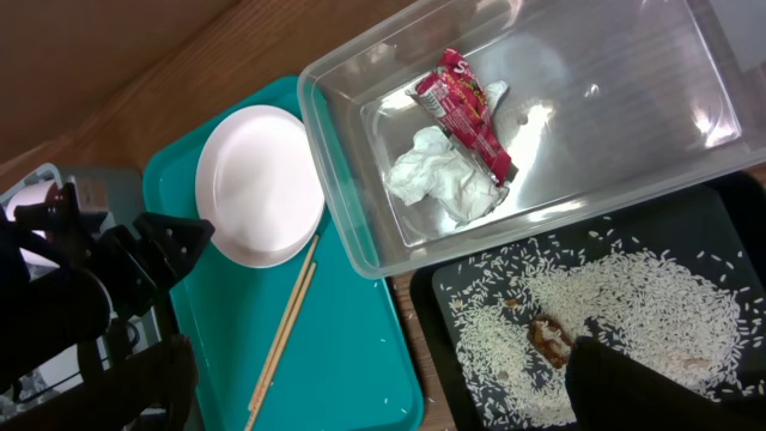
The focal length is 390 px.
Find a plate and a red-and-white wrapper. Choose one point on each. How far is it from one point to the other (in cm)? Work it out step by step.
Plate: pixel (256, 183), depth: about 46.9 cm
Red-and-white wrapper: pixel (450, 91), depth: about 36.0 cm
Difference in the image plane: about 22.8 cm
Depth difference = 46.9 - 36.0 = 10.9 cm
Straight-line distance = sqrt(difference in the image plane^2 + depth difference^2) = sqrt(22.8^2 + 10.9^2) = 25.3 cm
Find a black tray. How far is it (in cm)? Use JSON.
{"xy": [711, 214], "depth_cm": 30.0}
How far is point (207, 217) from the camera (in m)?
0.486
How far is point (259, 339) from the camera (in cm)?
47.5
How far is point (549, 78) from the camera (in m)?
0.340
